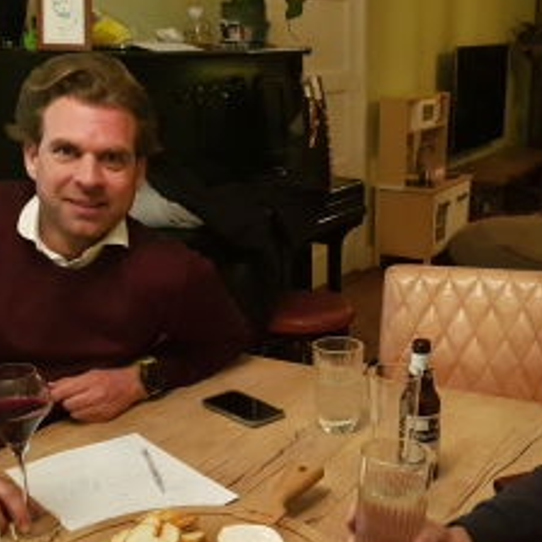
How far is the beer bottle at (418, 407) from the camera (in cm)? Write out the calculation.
Edge pixels: (415, 338), (431, 477)
Actual span ~ 20.3 cm
Span in the image = sqrt((431 - 415)**2 + (477 - 338)**2) = 140 px
Focal length ~ 910 px
Distance from the camera = focal length * actual span / span in the image = 910 * 20.3 / 140 = 131.9 cm
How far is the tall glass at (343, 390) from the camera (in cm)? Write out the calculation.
Edge pixels: (337, 336), (343, 433)
Actual span ~ 15.9 cm
Span in the image = sqrt((343 - 337)**2 + (433 - 336)**2) = 97 px
Distance from the camera = focal length * actual span / span in the image = 910 * 15.9 / 97 = 149.2 cm
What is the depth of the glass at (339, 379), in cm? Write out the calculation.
Edge pixels: (337, 336), (343, 433)
Actual span ~ 15.9 cm
Span in the image = sqrt((343 - 337)**2 + (433 - 336)**2) = 97 px
Distance from the camera = focal length * actual span / span in the image = 910 * 15.9 / 97 = 149.2 cm
